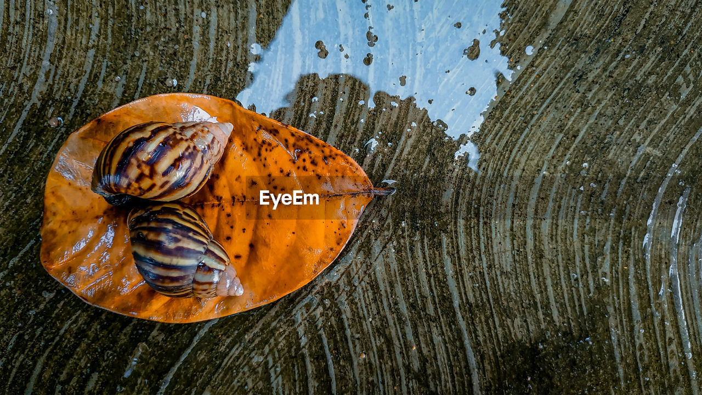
> Which one is closer up, point [484, 95] or point [168, 283]?
1: point [484, 95]
2: point [168, 283]
2
> Which is farther out, point [457, 261] or the striped snail shell near [158, 160]?
1: point [457, 261]
2: the striped snail shell near [158, 160]
1
> Point [433, 248] is how far from the camera?
1: 451 mm
2: 225 mm
3: 903 mm
4: 113 mm
2
> Quick check: how far is the striped snail shell near [158, 160] from point [457, 261]?
1: 1264 mm
2: 291 mm
3: 607 mm
4: 140 mm
4
> I'm wondering how far point [433, 248] is from point [168, 283].
1: 119 mm
2: 59 mm
1
